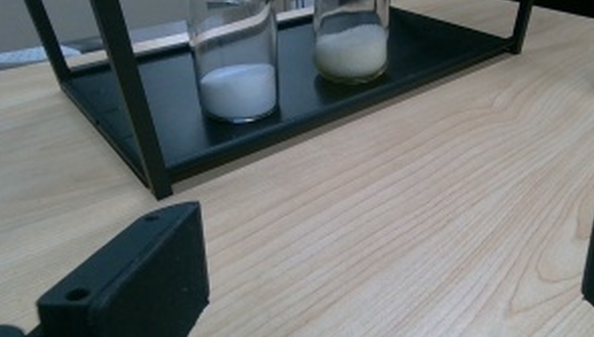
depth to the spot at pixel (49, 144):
33.5 cm
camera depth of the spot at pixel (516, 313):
18.4 cm
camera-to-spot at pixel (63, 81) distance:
39.7 cm
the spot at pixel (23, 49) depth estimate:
146.8 cm
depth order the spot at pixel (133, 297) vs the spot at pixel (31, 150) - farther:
the spot at pixel (31, 150)
